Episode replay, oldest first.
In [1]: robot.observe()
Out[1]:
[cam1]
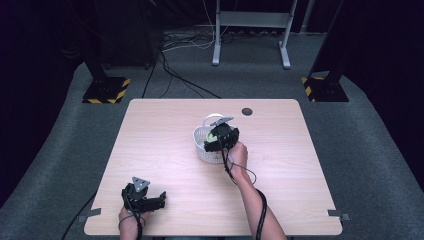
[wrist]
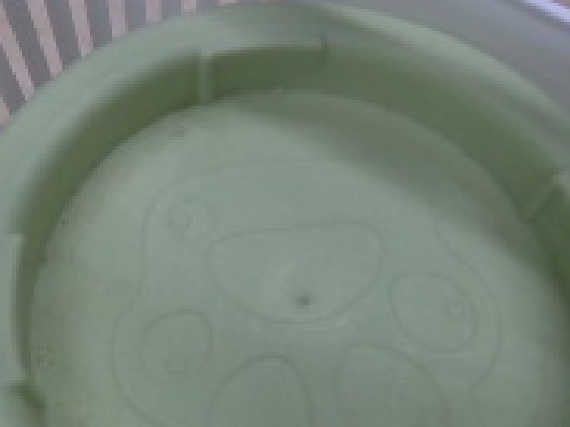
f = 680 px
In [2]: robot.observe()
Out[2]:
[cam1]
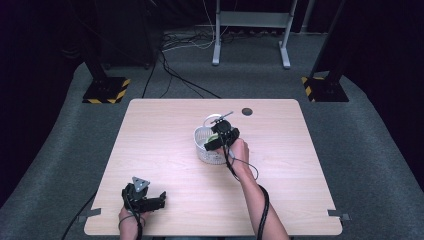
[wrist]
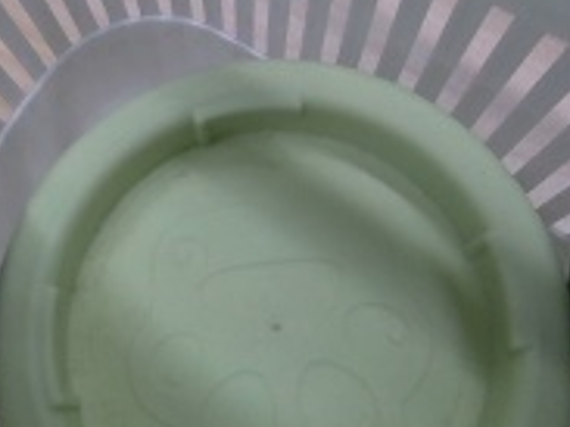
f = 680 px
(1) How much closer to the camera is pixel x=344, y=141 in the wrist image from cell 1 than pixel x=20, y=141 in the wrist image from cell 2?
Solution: 9.0 centimetres
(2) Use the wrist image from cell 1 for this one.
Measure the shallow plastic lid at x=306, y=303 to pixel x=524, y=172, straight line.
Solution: 3.0 centimetres
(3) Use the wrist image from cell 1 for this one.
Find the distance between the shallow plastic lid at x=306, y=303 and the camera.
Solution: 7.8 centimetres
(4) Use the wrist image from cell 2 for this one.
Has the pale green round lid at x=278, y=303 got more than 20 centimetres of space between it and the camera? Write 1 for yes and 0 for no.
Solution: 0
